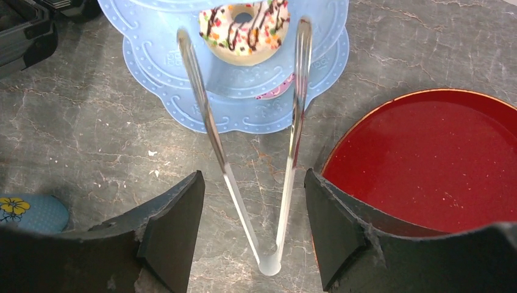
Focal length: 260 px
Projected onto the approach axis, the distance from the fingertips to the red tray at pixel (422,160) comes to 10.5 cm.
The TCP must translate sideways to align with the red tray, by 20.1 cm right.
